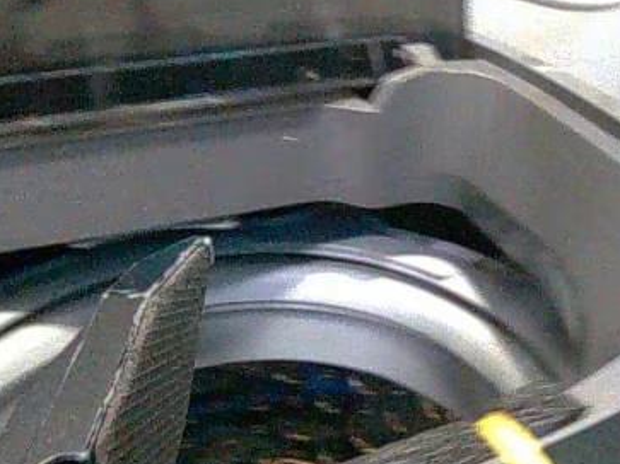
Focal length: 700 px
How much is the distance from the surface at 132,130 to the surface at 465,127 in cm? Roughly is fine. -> 20
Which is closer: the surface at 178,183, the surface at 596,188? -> surface at 596,188
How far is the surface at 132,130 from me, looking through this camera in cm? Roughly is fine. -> 42
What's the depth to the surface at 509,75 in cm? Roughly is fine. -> 39
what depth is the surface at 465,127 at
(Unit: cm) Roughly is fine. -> 41
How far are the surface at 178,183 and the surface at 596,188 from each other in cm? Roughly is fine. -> 25
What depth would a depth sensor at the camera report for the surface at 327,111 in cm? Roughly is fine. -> 43
